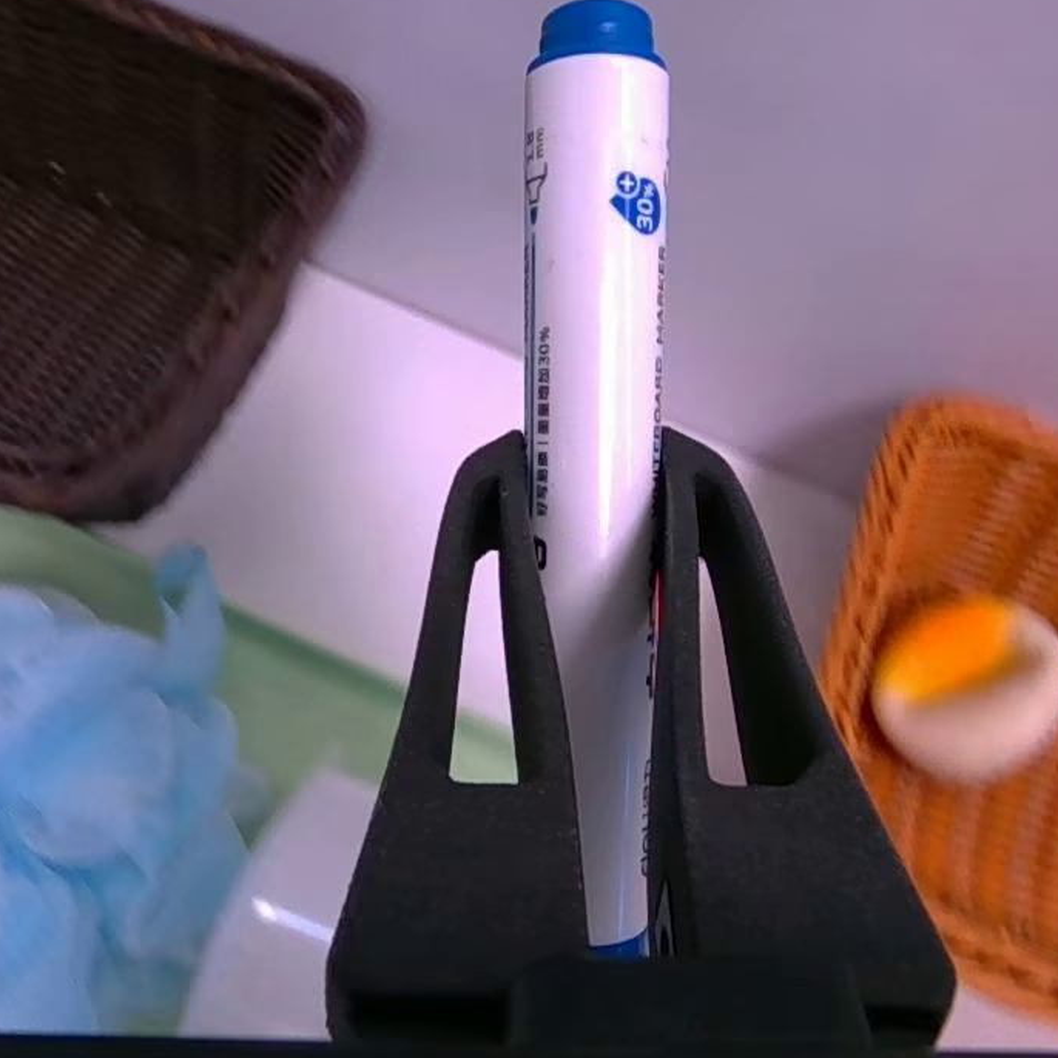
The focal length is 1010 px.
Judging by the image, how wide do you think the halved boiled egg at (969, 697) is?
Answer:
That'd be about 7.1 cm.
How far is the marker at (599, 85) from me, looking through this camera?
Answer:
The depth is 11.9 cm.
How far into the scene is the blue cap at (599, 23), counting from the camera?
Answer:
Depth: 12.0 cm.
